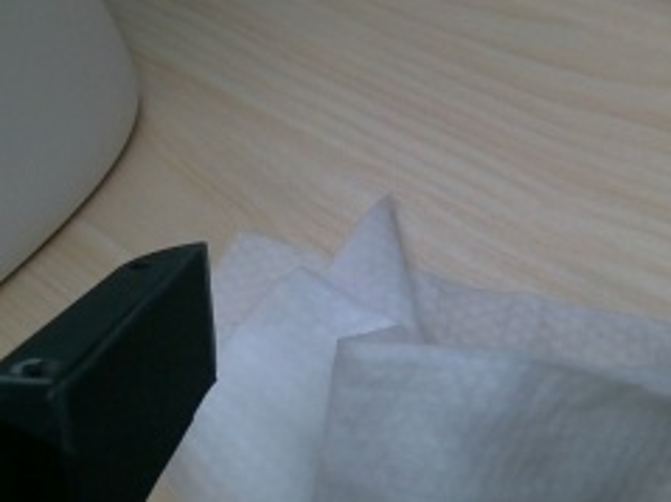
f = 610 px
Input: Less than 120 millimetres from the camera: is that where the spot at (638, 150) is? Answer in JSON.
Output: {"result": false}
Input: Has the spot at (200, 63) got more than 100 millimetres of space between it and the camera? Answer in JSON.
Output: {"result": true}
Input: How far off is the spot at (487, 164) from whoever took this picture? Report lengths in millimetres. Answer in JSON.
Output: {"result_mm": 172}
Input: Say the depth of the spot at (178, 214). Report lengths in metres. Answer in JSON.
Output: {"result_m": 0.182}
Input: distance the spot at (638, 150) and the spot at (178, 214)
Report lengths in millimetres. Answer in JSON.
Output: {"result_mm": 134}
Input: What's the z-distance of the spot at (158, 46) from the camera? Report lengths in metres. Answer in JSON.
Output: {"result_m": 0.225}
